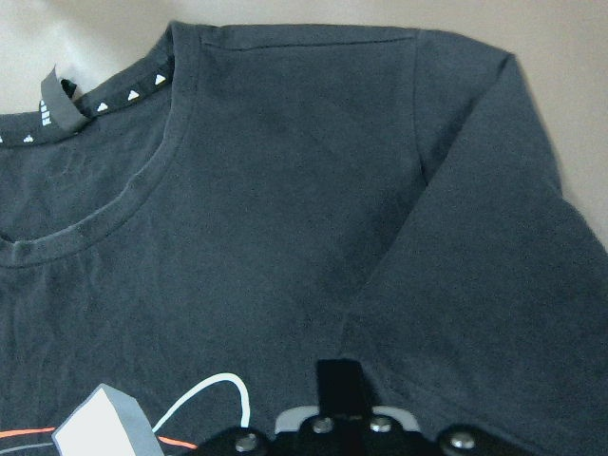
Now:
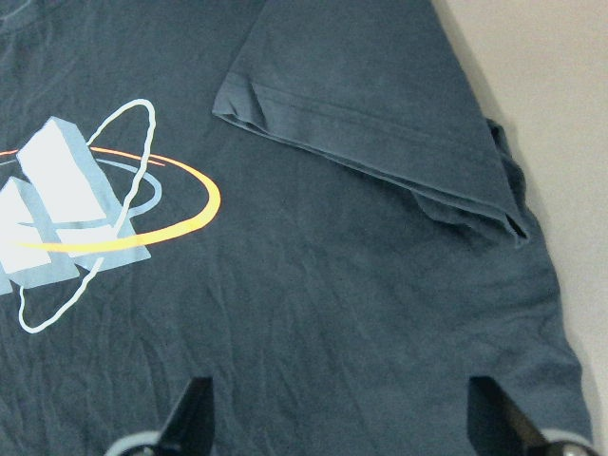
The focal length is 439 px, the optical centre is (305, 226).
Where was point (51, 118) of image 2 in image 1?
[101, 386]
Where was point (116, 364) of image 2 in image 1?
out of view
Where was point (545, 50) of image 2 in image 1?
out of view
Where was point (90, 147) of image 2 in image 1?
[158, 436]
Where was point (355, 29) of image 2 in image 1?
[549, 328]
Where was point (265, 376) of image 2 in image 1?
out of view
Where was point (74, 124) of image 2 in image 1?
[133, 399]
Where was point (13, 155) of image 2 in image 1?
[48, 435]
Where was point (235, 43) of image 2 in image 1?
[357, 307]
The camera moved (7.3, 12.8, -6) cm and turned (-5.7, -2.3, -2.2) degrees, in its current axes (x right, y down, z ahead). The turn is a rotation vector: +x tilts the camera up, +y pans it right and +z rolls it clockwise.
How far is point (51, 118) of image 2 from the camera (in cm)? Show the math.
In image 1: (101, 386)
Lens distortion: small
Corrected for the turn = (101, 386) rotated by (5.7, 2.3, 2.2) degrees = (123, 329)
Disparity in y = 329 - 118 = 211 px
Pixels from centre = 329 - 226 = 103 px
Depth = (focal length · move down - pixels from centre · move ahead) / disparity = (439 · 12.8 - 103 · (-6)) / 211 = (5619.2 - (-618)) / 211 = 6237.2 / 211 = 29.6 cm
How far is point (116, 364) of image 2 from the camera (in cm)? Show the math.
In image 1: out of view, so can't triangulate
Estimated depth ≈ 25.6 cm
